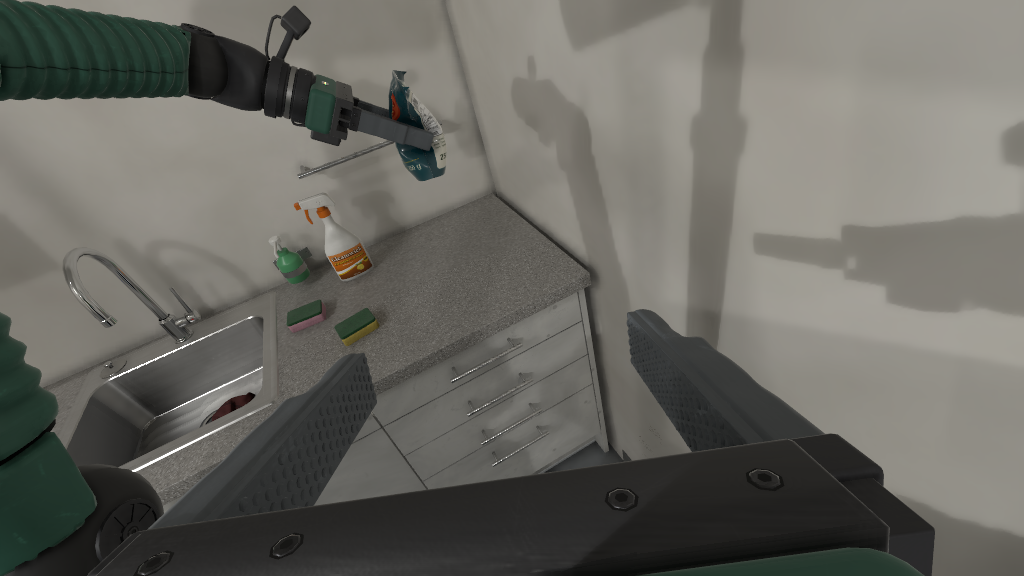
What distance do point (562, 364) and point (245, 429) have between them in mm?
809

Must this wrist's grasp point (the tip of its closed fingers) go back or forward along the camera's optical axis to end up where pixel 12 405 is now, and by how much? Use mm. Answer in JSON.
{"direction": "forward", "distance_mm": 94}

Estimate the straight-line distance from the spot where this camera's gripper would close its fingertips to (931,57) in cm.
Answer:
42.7

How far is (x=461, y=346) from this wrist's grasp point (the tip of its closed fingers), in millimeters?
843

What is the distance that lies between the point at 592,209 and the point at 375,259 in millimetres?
742

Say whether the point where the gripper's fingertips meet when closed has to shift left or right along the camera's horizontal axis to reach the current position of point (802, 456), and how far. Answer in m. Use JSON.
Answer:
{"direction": "right", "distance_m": 0.050}

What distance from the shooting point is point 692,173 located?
2.066 ft

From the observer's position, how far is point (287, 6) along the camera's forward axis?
105.2 centimetres

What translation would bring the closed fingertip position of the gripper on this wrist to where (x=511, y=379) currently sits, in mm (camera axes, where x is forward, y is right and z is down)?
(1026, 4, 228)

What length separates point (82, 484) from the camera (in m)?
0.30

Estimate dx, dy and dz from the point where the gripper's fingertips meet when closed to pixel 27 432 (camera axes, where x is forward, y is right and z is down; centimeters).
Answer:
(9.5, -30.9, 6.4)

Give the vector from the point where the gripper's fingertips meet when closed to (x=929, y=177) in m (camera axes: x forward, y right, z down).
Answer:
(0.191, 0.369, -0.126)

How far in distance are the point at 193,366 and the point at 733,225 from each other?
144.4 centimetres

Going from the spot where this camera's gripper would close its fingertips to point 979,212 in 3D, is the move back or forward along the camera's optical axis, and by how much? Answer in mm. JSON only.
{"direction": "forward", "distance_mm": 171}

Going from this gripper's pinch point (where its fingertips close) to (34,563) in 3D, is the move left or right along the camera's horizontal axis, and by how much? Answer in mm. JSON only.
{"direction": "left", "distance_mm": 305}

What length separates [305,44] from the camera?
1.10m

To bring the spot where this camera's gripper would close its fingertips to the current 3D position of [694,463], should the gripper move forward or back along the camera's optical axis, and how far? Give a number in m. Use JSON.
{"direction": "back", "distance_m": 0.116}

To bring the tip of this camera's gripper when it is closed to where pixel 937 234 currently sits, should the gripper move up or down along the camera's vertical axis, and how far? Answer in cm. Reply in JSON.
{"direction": "up", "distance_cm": 7.8}

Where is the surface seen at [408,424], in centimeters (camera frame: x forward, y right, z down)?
(111.9, -27.0, 35.6)

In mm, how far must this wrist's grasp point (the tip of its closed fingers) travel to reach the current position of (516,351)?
988
